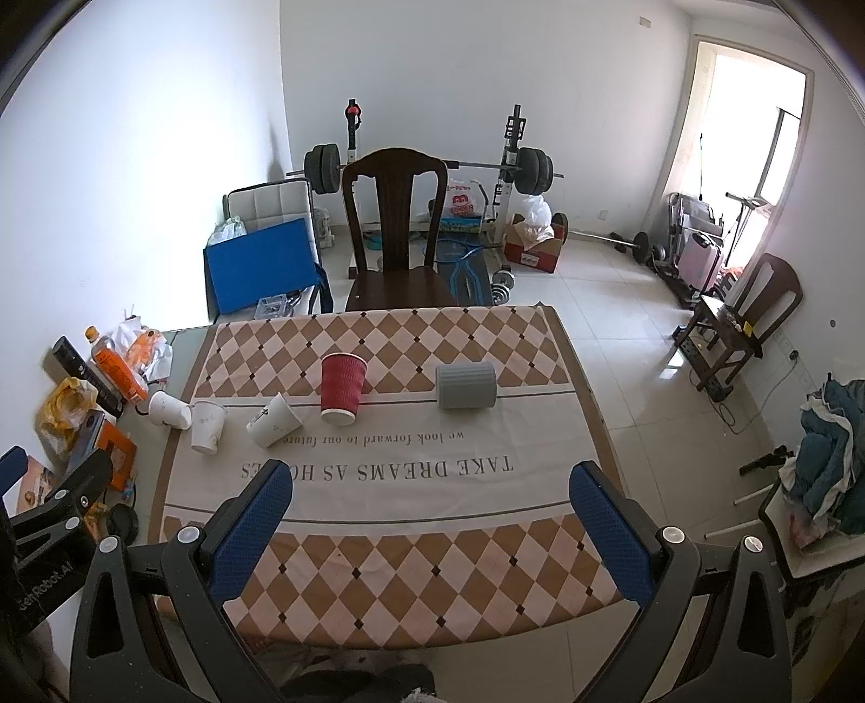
Operator: How wide does the grey ribbed cup at [466, 385] measure? A rough figure will do.
Robot: Best guess: 0.11 m.
Operator: Please report the distance between the lens and the grey ribbed cup at [466, 385]. A rough figure will do.
Robot: Roughly 0.57 m from the viewpoint.
